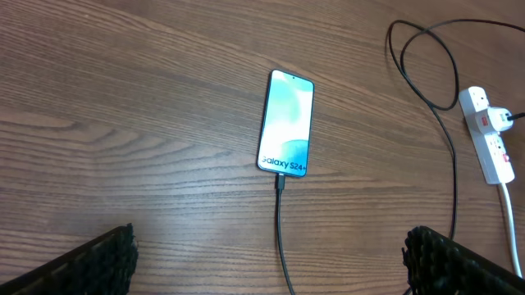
Operator: Does the phone appear on the left or right relative to the tool tip?
Robot: right
Operator: How far in the gripper's pointing direction does the phone lie beyond the fingertips? Give it in meters.
Robot: 0.299 m
